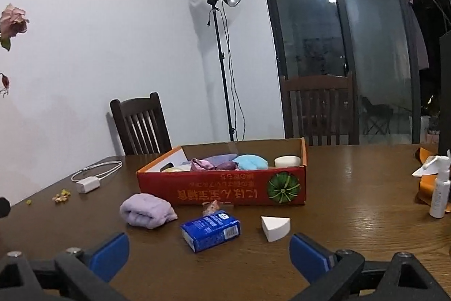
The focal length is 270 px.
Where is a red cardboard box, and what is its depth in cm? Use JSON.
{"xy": [224, 189], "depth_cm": 47.8}
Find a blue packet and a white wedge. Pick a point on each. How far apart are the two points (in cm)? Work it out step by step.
Blue packet: at (211, 231), depth ≈ 36.6 cm
White wedge: at (275, 226), depth ≈ 36.2 cm
Offset across the image ≈ 8.8 cm
Depth offset = 36.6 - 36.2 = 0.4 cm
Straight-line distance = √(offset across the image² + depth offset²) = √(8.8² + 0.4²) = 8.8 cm
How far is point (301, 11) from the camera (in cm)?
181.0
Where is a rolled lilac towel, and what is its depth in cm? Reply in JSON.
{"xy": [148, 210], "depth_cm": 43.8}
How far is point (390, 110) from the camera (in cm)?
184.4
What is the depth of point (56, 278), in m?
0.078
